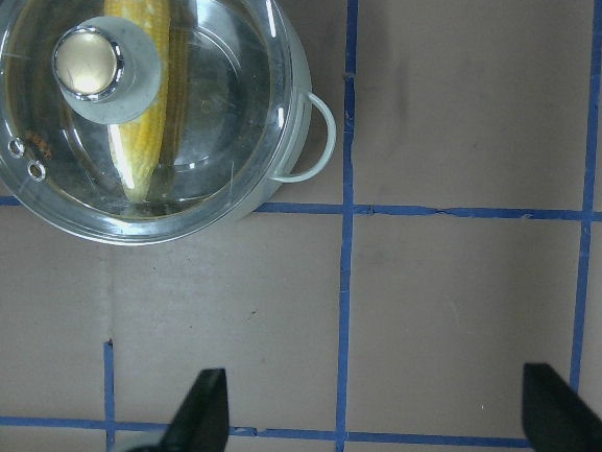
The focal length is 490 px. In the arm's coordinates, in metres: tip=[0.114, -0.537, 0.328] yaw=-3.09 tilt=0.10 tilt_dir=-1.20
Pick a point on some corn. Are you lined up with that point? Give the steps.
Corn: at (136, 141)
Going straight down, the gripper lands at: (359, 253)
Offset right in the picture ≈ -0.185 m
Offset up in the picture ≈ 0.107 m
Picture right, in the arm's axes = (cos(yaw), sin(yaw)) = (cos(-3.09), sin(-3.09)) = (-0.999, -0.052)
Picture up, in the arm's axes = (-sin(yaw), cos(yaw)) = (0.052, -0.999)
Move = offset right × picture right + offset up × picture up = -0.185 × (-0.999, -0.052) + 0.107 × (0.052, -0.999) = (0.190, -0.097) m
Goal = tip + move = (0.114, -0.537) + (0.190, -0.097) = (0.304, -0.634) m
Length of the move = √(0.190² + (-0.097)²) = 0.213 m
Lined up (within 0.02 m)? 0.213 ≥ 0.02, so no
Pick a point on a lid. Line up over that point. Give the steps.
Lid: at (147, 96)
Going straight down, the gripper lands at: (359, 253)
Offset right in the picture ≈ -0.139 m
Offset up in the picture ≈ 0.126 m
Picture right, in the arm's axes = (cos(yaw), sin(yaw)) = (cos(-3.09), sin(-3.09)) = (-0.999, -0.052)
Picture up, in the arm's axes = (-sin(yaw), cos(yaw)) = (0.052, -0.999)
Move = offset right × picture right + offset up × picture up = -0.139 × (-0.999, -0.052) + 0.126 × (0.052, -0.999) = (0.145, -0.119) m
Goal = tip + move = (0.114, -0.537) + (0.145, -0.119) = (0.259, -0.656) m
Length of the move = √(0.145² + (-0.119)²) = 0.188 m
Already lined up (within 0.02 m)? 0.188 ≥ 0.02, so no
